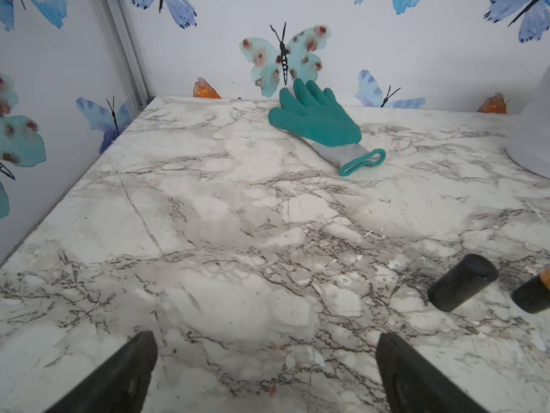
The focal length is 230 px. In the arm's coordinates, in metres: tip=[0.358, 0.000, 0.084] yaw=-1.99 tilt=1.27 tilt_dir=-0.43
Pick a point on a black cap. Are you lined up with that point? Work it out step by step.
Black cap: at (473, 273)
Where the gripper would land if lowered vertically: (262, 384)
Gap right in the image: about 0.132 m
Gap up in the image: about 0.046 m
Image right, in the arm's axes = (cos(yaw), sin(yaw)) = (cos(-1.99), sin(-1.99)) = (-0.407, -0.913)
Image up, in the arm's axes = (-sin(yaw), cos(yaw)) = (0.913, -0.407)
Move = gap right * image right + gap up * image up = 0.132 * (-0.407, -0.913) + 0.046 * (0.913, -0.407) = (-0.012, -0.139) m
Target = tip + move = (0.358, 0.000) + (-0.012, -0.139) = (0.346, -0.139) m
Length of the move = sqrt((-0.012)^2 + (-0.139)^2) = 0.140 m
Lined up (within 0.02 m)? 0.140 >= 0.02, so no
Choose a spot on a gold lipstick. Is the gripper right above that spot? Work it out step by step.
Gold lipstick: at (535, 298)
Where the gripper would land if lowered vertically: (262, 384)
Gap right in the image: about 0.195 m
Gap up in the image: about 0.044 m
Image right, in the arm's axes = (cos(yaw), sin(yaw)) = (cos(-1.99), sin(-1.99)) = (-0.407, -0.913)
Image up, in the arm's axes = (-sin(yaw), cos(yaw)) = (0.913, -0.407)
Move = gap right * image right + gap up * image up = 0.195 * (-0.407, -0.913) + 0.044 * (0.913, -0.407) = (-0.039, -0.196) m
Target = tip + move = (0.358, 0.000) + (-0.039, -0.196) = (0.319, -0.196) m
Length of the move = sqrt((-0.039)^2 + (-0.196)^2) = 0.200 m
Lined up (within 0.02 m)? 0.200 >= 0.02, so no
